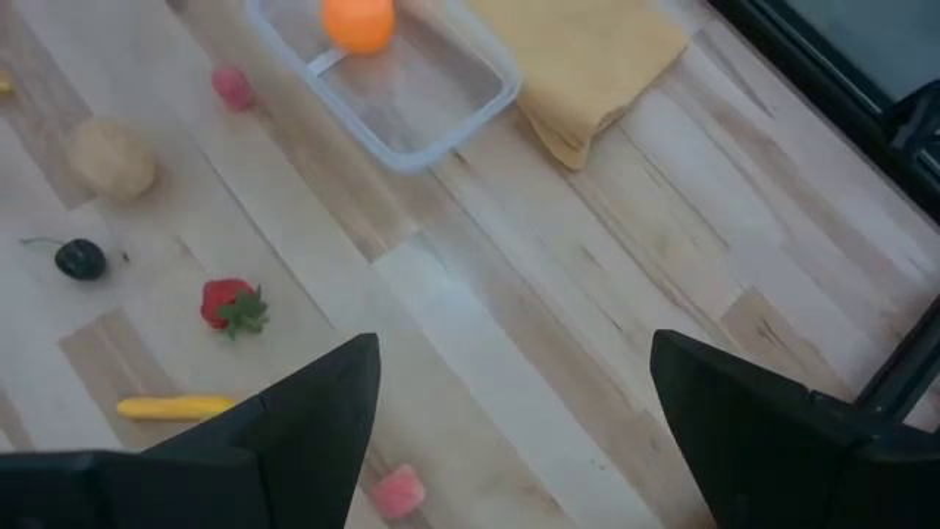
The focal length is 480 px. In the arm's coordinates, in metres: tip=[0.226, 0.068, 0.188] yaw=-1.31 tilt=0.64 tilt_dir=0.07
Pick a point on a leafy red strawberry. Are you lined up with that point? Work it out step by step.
Leafy red strawberry: at (232, 309)
Where the gripper would land if it went straight down: (442, 381)
Offset right in the picture ≈ -0.126 m
Offset up in the picture ≈ 0.039 m
Picture right, in the arm's axes = (cos(yaw), sin(yaw)) = (cos(-1.31), sin(-1.31)) = (0.258, -0.966)
Picture up, in the arm's axes = (-sin(yaw), cos(yaw)) = (0.966, 0.258)
Move = offset right · picture right + offset up · picture up = -0.126 · (0.258, -0.966) + 0.039 · (0.966, 0.258) = (0.005, 0.132) m
Goal = tip + move = (0.226, 0.068) + (0.005, 0.132) = (0.231, 0.200) m
Distance to move = √(0.005² + 0.132²) = 0.132 m
Lined up (within 0.02 m)? 0.132 ≥ 0.02, so no
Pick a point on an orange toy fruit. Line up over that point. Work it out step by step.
Orange toy fruit: at (360, 38)
Where the gripper would land if it went straight down: (442, 381)
Offset right in the picture ≈ -0.065 m
Offset up in the picture ≈ 0.238 m
Picture right, in the arm's axes = (cos(yaw), sin(yaw)) = (cos(-1.31), sin(-1.31)) = (0.258, -0.966)
Picture up, in the arm's axes = (-sin(yaw), cos(yaw)) = (0.966, 0.258)
Move = offset right · picture right + offset up · picture up = -0.065 · (0.258, -0.966) + 0.238 · (0.966, 0.258) = (0.213, 0.124) m
Goal = tip + move = (0.226, 0.068) + (0.213, 0.124) = (0.439, 0.192) m
Distance to move = √(0.213² + 0.124²) = 0.246 m
Lined up before the move (within 0.02 m)? 0.246 ≥ 0.02, so no
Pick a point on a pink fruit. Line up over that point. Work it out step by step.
Pink fruit: at (229, 81)
Where the gripper would land if it went straight down: (442, 381)
Offset right in the picture ≈ -0.153 m
Offset up in the picture ≈ 0.200 m
Picture right, in the arm's axes = (cos(yaw), sin(yaw)) = (cos(-1.31), sin(-1.31)) = (0.258, -0.966)
Picture up, in the arm's axes = (-sin(yaw), cos(yaw)) = (0.966, 0.258)
Move = offset right · picture right + offset up · picture up = -0.153 · (0.258, -0.966) + 0.200 · (0.966, 0.258) = (0.154, 0.199) m
Goal = tip + move = (0.226, 0.068) + (0.154, 0.199) = (0.380, 0.267) m
Distance to move = √(0.154² + 0.199²) = 0.252 m
Lined up before the move (within 0.02 m)? 0.252 ≥ 0.02, so no
